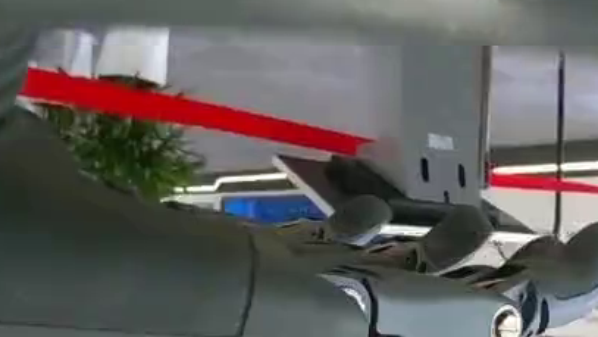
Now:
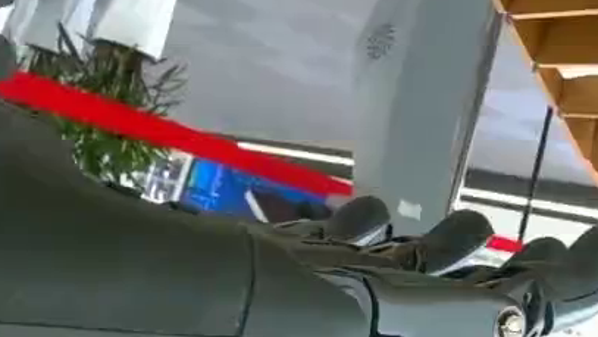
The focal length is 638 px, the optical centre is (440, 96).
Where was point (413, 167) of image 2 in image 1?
[433, 99]
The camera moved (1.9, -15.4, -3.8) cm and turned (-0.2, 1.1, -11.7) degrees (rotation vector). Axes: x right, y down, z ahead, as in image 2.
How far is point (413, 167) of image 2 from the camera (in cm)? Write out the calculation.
In image 1: (433, 99)
Lens distortion: small
Corrected for the turn = (433, 99) rotated by (0.2, -1.1, 11.7) degrees = (421, 94)
Disparity in y = 94 − 167 = -73 px
Pixels from centre = 94 − 96 = -2 px
Depth = (focal length × move down − pixels from centre × move ahead) / disparity = (638 × (-15.4) − (-2) × (-3.8)) / (-73) = (-9825.2 − 7.6) / (-73) = -9832.8 / (-73) = 134.7 cm
